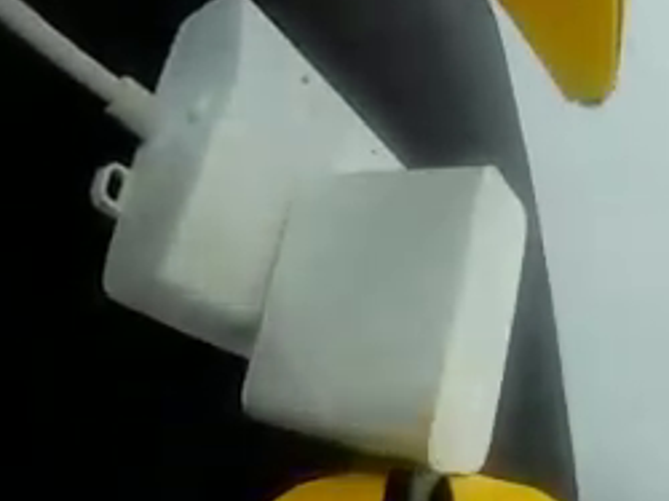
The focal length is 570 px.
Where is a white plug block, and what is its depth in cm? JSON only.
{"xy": [384, 336], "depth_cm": 11.3}
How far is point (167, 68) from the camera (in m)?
0.15
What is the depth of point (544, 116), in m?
0.72
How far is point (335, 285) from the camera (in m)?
0.13
